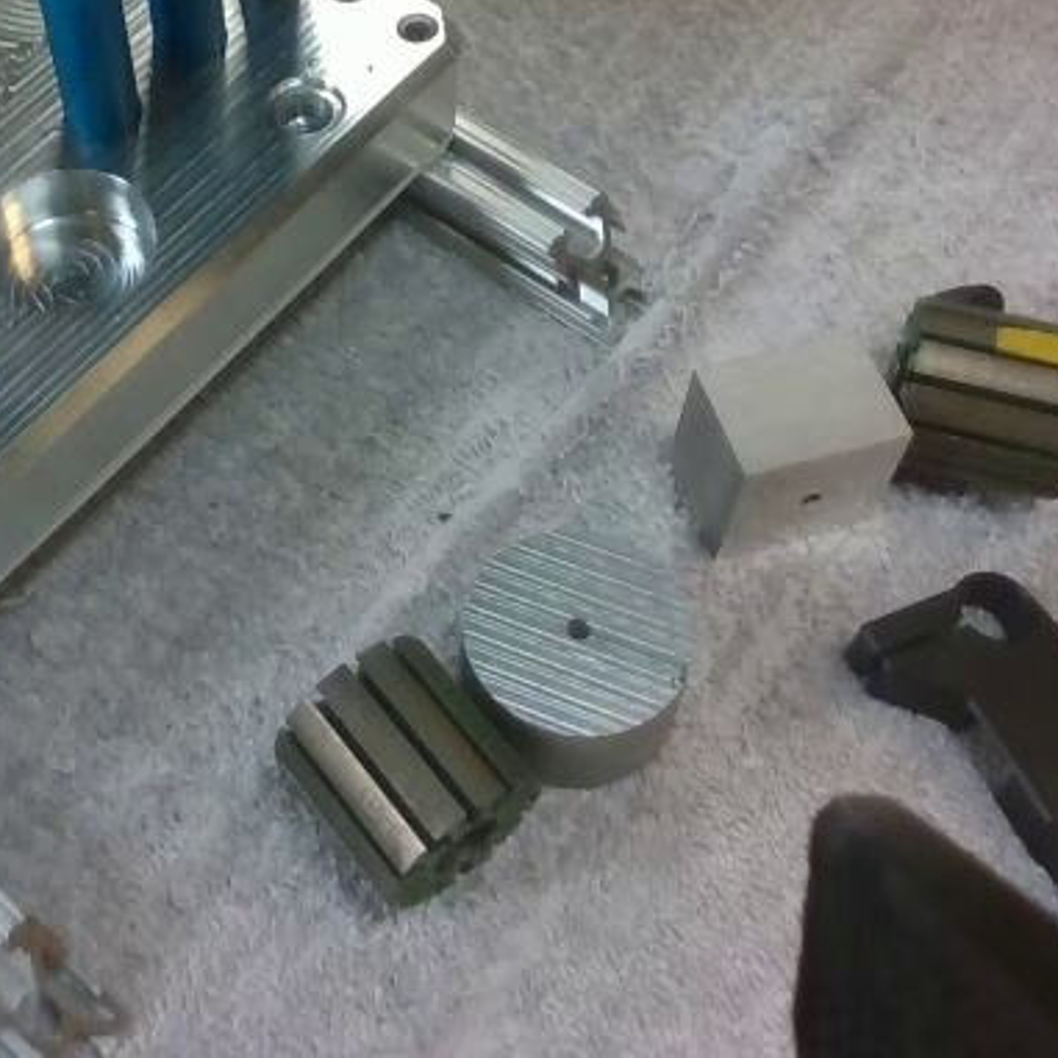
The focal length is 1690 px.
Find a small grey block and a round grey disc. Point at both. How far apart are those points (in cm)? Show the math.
Small grey block: pixel (795, 434), depth ≈ 36.2 cm
Round grey disc: pixel (581, 626), depth ≈ 34.9 cm
Offset across the image ≈ 6.2 cm
Depth offset = 36.2 - 34.9 = 1.3 cm
Straight-line distance = √(offset across the image² + depth offset²) = √(6.2² + 1.3²) = 6.3 cm
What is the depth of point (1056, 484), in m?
0.374
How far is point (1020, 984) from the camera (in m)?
0.078
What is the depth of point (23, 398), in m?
0.351
